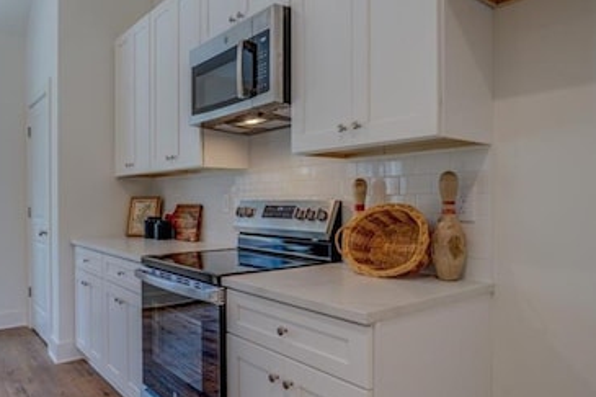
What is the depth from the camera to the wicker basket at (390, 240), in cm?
187.3
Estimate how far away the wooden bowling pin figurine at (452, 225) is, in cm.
166.0
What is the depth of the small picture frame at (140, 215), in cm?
371.9
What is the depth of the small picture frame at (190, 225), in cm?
333.1
